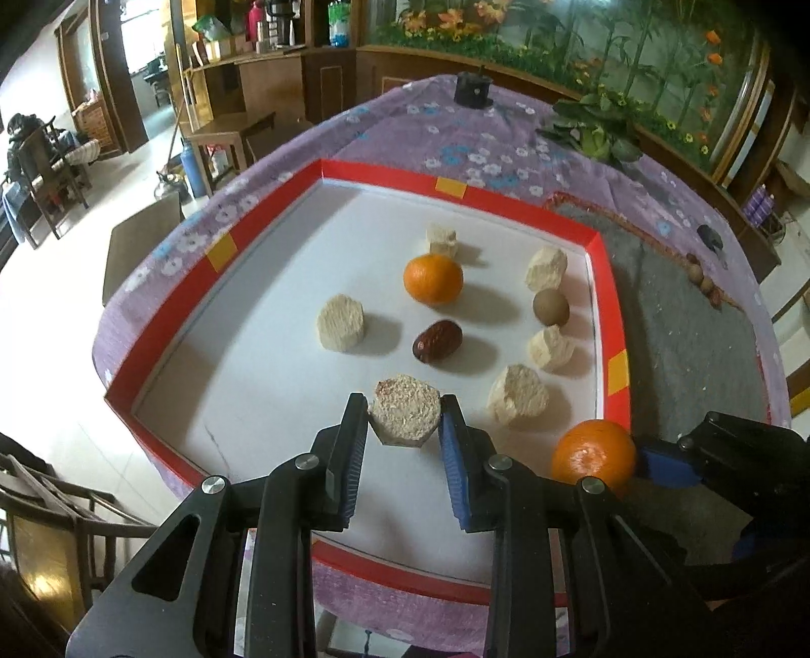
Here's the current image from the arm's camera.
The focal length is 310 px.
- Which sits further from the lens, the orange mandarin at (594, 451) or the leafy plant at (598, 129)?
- The leafy plant.
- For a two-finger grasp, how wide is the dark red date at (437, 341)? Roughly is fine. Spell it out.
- Two centimetres.
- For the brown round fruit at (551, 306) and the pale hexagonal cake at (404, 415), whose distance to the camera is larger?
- The brown round fruit.
